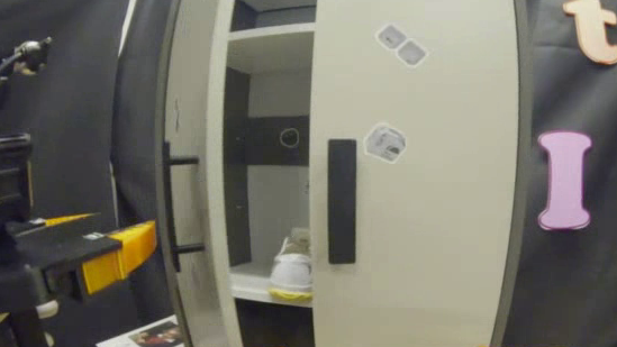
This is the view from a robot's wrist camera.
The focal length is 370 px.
distance from camera to the point at x=379, y=204 (cm)?
I'd estimate 43.0 centimeters.
Can you measure the white shoe located at x=292, y=270 to the point at x=549, y=147 (cm)?
Roughly 82.6 centimeters.
Let me check the distance from the point at x=230, y=254 to the point at x=89, y=169. Report lengths in cm.
65.1 centimeters
How far does the point at x=542, y=215 sit from the point at x=379, y=204 (cm)?
I'd say 72.7 centimeters.
